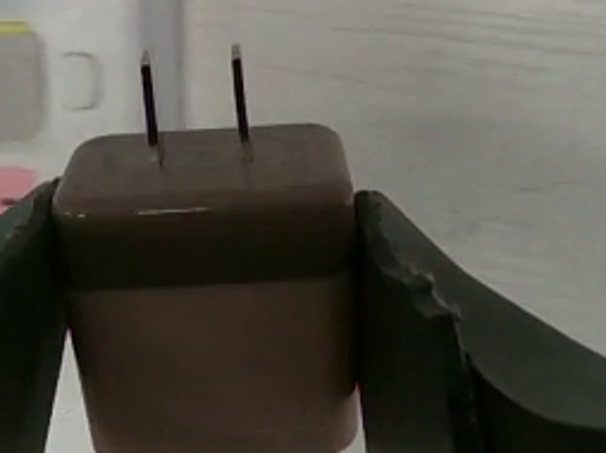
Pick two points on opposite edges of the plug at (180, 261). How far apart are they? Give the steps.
Actual span ≈ 3.8 cm
Opposite edges: (67, 270), (353, 248)
Apparent span = √((353 − 67)² + (270 − 248)²) = 287 px
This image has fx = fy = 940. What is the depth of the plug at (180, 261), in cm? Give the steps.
Depth = focal length × actual span ÷ apparent span = 940 × 3.8 ÷ 287 = 12.4 cm
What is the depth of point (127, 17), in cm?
25.4
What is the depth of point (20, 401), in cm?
11.1
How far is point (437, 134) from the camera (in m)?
0.254
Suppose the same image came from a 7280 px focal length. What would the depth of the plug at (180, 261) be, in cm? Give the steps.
Depth = focal length × actual span ÷ apparent span = 7280 × 3.8 ÷ 287 = 96.4 cm
